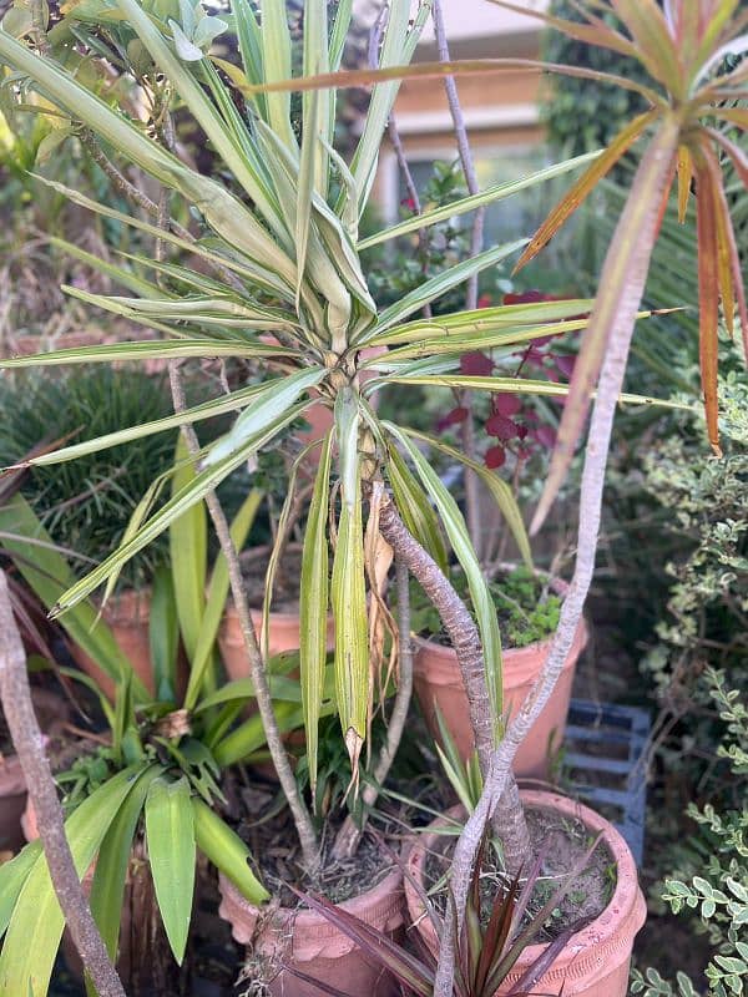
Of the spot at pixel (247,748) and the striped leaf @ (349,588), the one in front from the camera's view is the striped leaf @ (349,588).
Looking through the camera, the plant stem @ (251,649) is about 166 cm away.
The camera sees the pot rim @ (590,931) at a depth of 152 cm.
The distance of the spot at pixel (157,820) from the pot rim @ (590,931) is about 61 cm.
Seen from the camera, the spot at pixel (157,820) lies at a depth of 168 cm.
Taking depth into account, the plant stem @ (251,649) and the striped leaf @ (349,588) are 25 cm apart.
